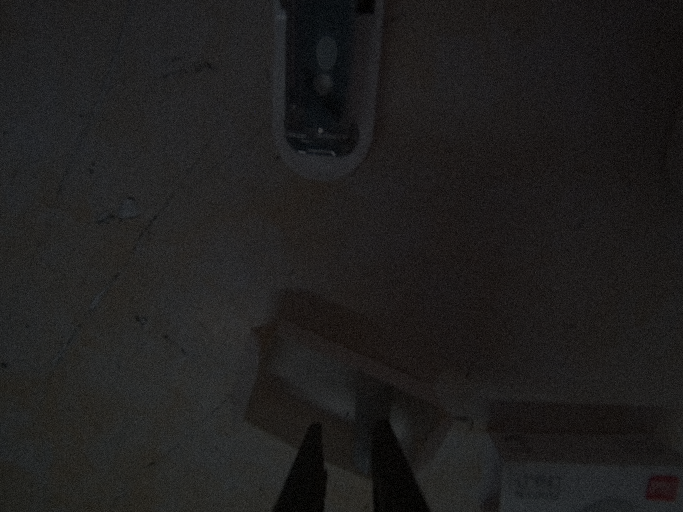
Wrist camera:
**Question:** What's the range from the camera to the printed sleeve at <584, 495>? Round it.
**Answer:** 10 centimetres

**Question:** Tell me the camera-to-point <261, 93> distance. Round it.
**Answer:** 10 centimetres

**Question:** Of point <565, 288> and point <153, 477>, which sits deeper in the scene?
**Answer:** point <153, 477>

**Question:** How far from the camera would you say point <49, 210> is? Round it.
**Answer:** 11 centimetres

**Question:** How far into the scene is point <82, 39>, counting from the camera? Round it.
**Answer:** 10 centimetres

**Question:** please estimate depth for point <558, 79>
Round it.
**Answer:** 9 centimetres

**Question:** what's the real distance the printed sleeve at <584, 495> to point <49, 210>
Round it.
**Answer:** 19 centimetres

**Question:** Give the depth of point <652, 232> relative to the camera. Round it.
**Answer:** 10 centimetres

